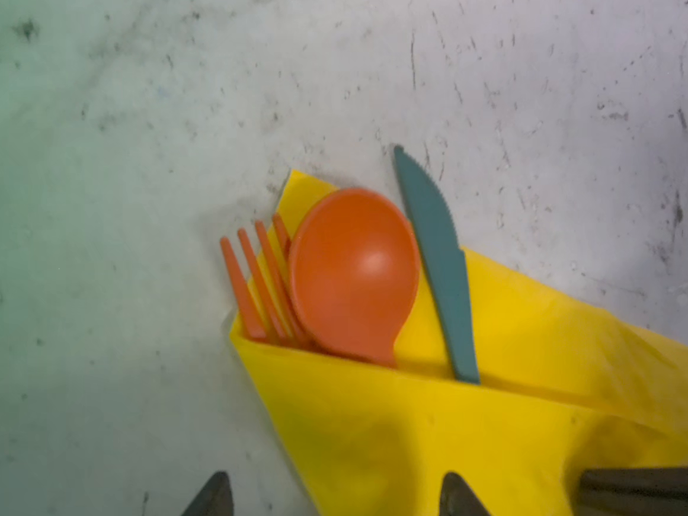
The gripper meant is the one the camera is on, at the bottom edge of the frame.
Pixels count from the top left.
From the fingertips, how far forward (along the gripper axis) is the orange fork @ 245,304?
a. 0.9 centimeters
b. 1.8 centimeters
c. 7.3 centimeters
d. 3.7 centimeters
d
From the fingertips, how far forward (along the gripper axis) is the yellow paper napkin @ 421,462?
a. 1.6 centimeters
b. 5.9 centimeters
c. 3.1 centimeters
a
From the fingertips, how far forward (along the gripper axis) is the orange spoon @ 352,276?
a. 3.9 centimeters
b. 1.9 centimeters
a
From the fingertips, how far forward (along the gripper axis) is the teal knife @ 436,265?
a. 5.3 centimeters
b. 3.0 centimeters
a
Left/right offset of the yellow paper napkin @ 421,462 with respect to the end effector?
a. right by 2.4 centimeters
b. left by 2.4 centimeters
a
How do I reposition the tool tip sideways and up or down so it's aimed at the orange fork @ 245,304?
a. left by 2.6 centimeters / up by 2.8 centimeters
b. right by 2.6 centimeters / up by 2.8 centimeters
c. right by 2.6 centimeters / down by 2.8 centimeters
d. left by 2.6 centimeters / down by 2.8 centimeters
a
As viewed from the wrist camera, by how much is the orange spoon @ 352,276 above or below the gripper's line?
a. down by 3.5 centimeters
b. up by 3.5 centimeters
b
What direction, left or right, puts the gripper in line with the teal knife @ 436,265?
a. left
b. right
b
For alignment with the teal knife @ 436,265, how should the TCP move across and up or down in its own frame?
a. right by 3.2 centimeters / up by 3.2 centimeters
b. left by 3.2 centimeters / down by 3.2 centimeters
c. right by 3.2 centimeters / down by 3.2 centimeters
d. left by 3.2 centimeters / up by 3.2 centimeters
a
